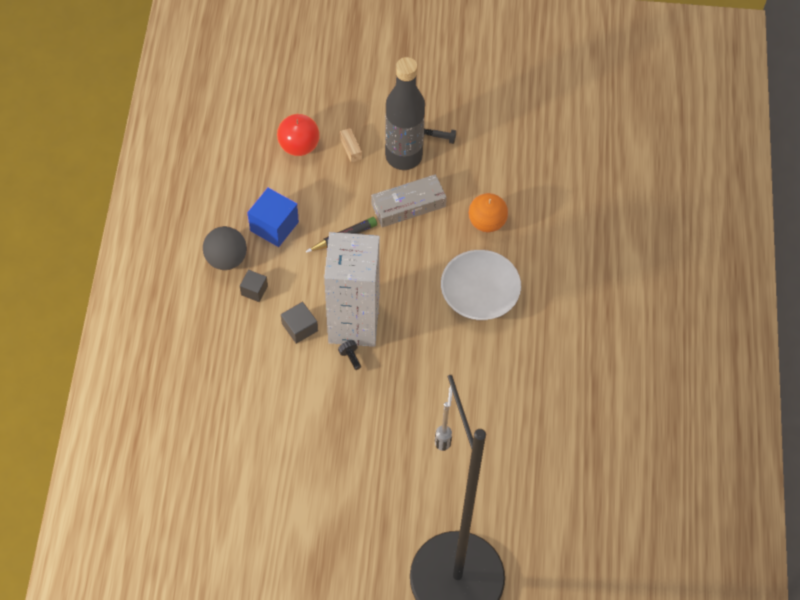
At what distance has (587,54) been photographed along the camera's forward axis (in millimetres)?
2452

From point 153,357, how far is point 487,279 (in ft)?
1.686

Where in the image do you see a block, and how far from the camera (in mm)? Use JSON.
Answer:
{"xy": [253, 285], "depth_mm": 2199}

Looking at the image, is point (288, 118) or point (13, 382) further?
point (13, 382)

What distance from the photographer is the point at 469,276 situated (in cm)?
224.3

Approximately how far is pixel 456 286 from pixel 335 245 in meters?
0.266

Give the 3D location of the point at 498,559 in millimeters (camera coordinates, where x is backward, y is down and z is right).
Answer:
(-2021, 356, 135)

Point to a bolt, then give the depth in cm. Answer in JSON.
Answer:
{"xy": [349, 352], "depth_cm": 216.3}

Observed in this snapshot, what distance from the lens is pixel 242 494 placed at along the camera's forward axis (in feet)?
6.809

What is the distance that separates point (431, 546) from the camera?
202.9 cm

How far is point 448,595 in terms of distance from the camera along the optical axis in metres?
1.996

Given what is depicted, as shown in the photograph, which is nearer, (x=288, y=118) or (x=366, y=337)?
(x=366, y=337)

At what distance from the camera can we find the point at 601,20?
97.89 inches

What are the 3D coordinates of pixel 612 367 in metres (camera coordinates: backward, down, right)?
(-2.178, 0.100, 0.314)

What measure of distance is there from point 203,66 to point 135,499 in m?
0.756

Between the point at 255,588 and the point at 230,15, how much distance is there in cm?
99.3

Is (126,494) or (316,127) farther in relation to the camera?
(316,127)

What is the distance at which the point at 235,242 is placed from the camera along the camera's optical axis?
2.200 metres

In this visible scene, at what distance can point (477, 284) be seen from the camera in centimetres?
223.7
